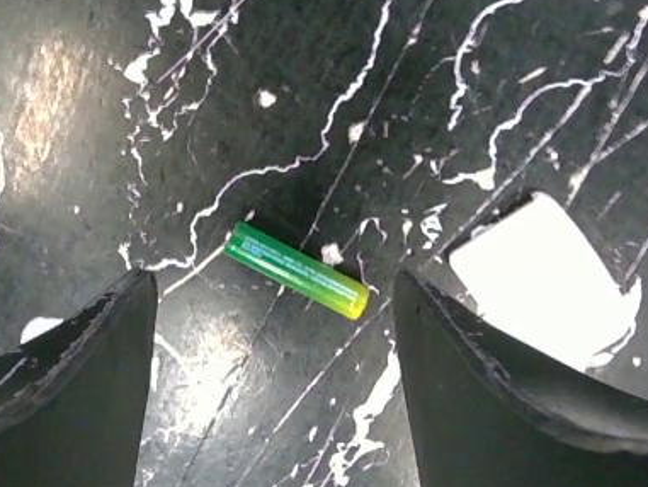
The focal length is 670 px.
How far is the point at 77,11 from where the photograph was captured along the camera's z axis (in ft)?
0.577

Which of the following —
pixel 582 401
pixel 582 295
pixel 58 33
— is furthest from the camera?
pixel 582 295

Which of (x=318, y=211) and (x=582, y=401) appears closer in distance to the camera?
(x=582, y=401)

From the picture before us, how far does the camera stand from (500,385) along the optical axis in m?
0.086

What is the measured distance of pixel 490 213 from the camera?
0.645 ft

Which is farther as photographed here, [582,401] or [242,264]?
[242,264]

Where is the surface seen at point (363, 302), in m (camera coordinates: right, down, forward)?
(0.011, 0.016, 0.191)

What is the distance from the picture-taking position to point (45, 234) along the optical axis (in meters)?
0.190

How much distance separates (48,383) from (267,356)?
0.122m

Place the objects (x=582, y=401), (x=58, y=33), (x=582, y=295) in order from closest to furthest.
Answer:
(x=582, y=401), (x=58, y=33), (x=582, y=295)

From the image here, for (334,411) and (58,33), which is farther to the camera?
(334,411)

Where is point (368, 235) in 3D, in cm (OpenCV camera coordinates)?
(1.3, -0.2, 19.6)

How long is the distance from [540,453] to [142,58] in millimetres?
151

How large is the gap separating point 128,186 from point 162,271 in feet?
0.088

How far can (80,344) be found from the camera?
98mm

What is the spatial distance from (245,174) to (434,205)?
5.5 centimetres

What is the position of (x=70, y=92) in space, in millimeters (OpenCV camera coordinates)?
(-71, -42, 181)

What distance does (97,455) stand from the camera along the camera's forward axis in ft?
0.330

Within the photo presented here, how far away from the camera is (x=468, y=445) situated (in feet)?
0.307

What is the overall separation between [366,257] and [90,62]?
96 millimetres

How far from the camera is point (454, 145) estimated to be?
19.1cm

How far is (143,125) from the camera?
0.185 m

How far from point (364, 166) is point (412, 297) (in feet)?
0.228
